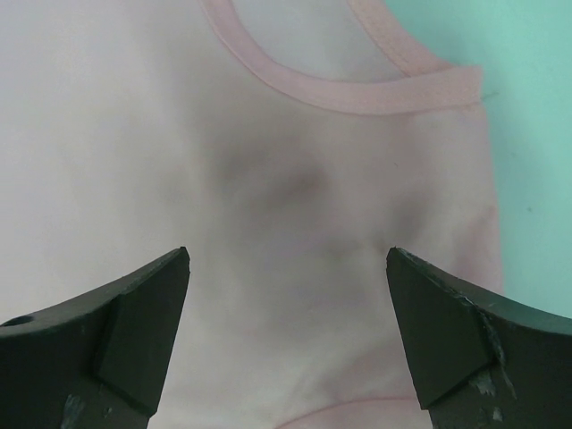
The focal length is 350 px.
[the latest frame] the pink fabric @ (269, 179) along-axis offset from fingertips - 3.6 centimeters.
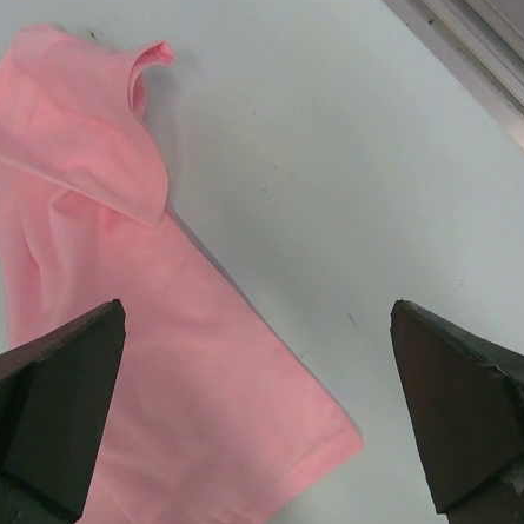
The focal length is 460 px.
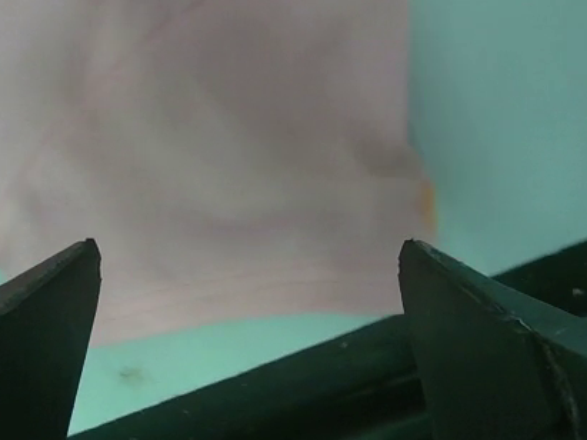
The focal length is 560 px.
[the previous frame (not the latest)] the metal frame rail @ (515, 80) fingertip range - 29.2 centimeters.
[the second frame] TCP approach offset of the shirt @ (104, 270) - 12.9 centimeters.
